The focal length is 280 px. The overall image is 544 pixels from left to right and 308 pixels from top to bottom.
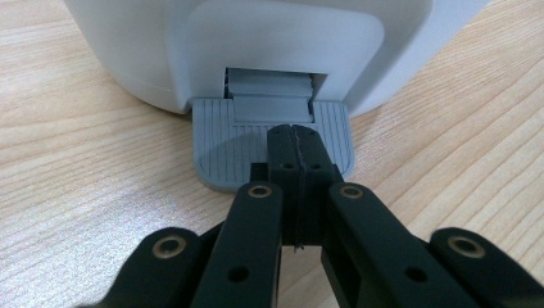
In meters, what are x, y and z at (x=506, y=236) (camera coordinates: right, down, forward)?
(0.111, 0.039, 0.131)

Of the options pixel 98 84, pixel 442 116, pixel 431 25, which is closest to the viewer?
pixel 431 25

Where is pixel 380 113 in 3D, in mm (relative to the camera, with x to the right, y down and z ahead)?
(58, -22, 150)

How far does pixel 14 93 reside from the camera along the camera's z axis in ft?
0.385

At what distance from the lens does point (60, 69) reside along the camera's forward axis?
4.97 inches

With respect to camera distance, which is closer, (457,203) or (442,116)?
(457,203)

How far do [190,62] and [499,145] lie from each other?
0.170 meters

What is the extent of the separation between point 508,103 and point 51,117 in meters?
0.248

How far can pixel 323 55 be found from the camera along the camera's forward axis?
10.1 cm

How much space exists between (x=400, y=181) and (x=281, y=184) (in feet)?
0.253

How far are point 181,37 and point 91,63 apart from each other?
73mm

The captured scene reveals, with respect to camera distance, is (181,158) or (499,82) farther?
(499,82)

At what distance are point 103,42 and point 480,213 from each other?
0.176m

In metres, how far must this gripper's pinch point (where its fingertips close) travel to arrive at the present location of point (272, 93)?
0.027

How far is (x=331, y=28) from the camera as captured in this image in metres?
0.090

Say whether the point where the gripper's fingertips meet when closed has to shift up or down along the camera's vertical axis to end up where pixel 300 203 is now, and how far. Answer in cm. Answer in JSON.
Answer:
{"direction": "down", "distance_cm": 2.0}

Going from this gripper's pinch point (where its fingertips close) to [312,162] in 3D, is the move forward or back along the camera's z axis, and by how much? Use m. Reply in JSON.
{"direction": "back", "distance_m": 0.022}

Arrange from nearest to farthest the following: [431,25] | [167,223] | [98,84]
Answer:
[431,25], [167,223], [98,84]

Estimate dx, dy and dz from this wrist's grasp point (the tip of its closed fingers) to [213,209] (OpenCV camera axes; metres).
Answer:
(-0.028, 0.027, 0.004)

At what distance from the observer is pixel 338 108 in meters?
0.128

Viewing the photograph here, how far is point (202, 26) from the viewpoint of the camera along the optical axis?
85 mm

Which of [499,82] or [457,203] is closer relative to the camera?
[457,203]

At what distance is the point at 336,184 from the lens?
0.081 metres

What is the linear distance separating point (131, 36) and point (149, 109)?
0.149 ft

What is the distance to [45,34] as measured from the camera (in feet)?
0.437

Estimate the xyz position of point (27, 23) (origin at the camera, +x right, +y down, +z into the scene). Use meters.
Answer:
(-0.118, -0.063, 0.134)

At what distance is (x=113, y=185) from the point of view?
10.8 cm
